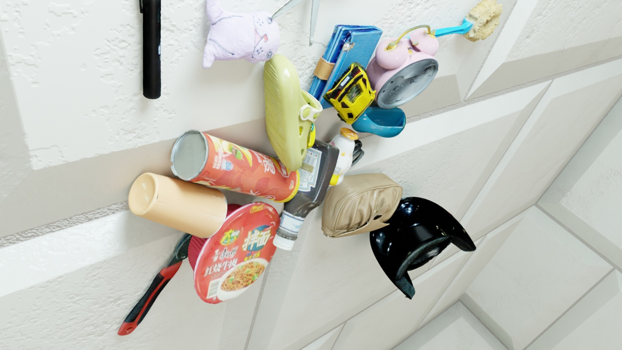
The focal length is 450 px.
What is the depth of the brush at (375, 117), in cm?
82.1
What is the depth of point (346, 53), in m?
0.664
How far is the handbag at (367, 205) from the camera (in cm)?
99.3
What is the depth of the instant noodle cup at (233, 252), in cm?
76.2
